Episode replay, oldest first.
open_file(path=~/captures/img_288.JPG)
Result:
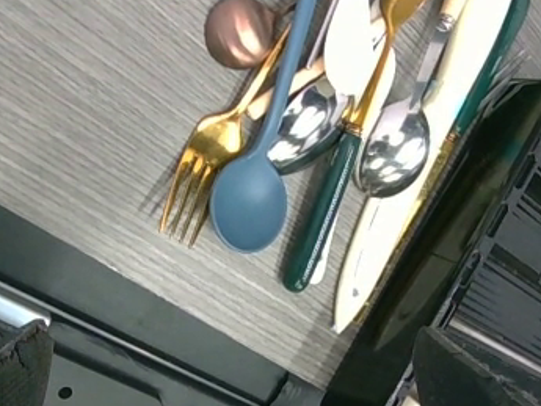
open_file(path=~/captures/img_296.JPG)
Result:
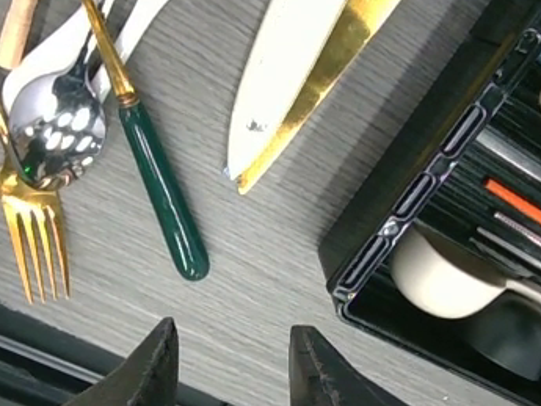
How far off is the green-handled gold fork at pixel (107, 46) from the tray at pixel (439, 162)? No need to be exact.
About 124 millimeters
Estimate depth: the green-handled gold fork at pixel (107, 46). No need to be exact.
About 224 millimeters
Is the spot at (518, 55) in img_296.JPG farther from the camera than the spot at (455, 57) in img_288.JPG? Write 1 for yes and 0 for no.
0
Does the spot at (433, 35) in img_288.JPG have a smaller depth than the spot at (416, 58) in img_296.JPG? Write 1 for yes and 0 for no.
0
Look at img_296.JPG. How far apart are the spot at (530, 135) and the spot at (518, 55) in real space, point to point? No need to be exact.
About 66 millimeters
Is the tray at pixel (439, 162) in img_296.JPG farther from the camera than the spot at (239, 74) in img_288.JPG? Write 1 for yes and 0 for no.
0
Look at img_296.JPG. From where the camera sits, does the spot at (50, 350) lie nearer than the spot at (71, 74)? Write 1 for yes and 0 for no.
0
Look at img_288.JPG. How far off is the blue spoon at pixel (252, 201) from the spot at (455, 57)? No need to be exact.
About 130 millimeters
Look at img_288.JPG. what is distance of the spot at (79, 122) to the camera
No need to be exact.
About 255 millimeters
